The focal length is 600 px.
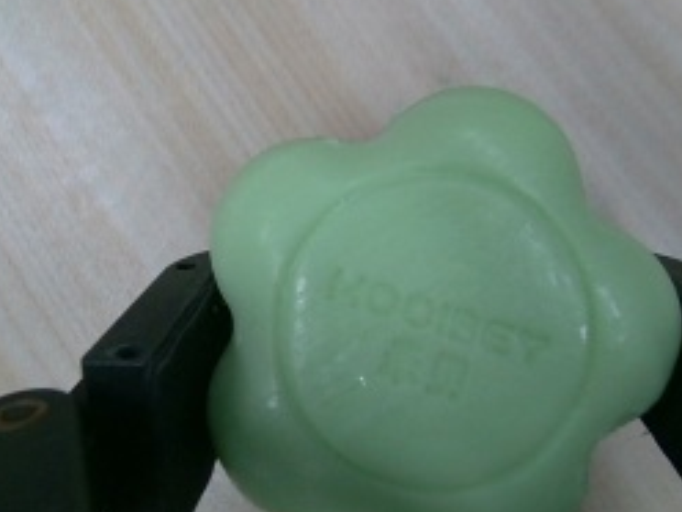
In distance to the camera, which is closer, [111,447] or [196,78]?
[111,447]

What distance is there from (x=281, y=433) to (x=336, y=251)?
2.3 cm

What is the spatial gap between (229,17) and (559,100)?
0.239 ft

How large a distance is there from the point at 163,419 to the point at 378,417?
2.4cm

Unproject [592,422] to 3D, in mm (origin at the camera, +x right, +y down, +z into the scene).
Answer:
(30, 20, 70)

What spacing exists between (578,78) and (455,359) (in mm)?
83

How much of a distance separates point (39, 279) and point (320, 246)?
0.278 feet

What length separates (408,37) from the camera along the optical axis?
0.126 metres

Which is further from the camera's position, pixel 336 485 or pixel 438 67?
pixel 438 67

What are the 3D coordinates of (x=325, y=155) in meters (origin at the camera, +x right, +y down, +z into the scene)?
(-0.002, -0.013, 0.076)

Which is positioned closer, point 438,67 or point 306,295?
point 306,295

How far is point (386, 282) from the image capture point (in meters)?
0.070

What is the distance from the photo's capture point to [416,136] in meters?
0.074

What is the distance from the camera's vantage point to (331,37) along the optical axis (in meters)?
0.127

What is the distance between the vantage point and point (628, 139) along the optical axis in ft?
0.407

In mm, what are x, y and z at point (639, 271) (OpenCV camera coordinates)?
(37, 2, 72)

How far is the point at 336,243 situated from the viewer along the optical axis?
0.071 meters

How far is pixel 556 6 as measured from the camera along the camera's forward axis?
4.90 inches

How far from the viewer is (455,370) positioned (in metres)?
0.069

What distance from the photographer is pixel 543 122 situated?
73mm
